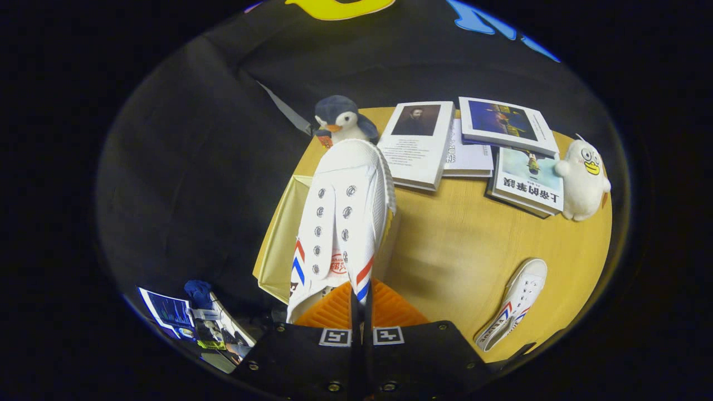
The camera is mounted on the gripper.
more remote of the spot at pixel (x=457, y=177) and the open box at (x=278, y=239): spot at pixel (x=457, y=177)
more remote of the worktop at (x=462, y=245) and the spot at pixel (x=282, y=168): spot at pixel (x=282, y=168)
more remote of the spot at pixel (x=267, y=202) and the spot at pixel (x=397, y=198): spot at pixel (x=267, y=202)
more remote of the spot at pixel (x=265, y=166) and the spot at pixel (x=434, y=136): spot at pixel (x=265, y=166)
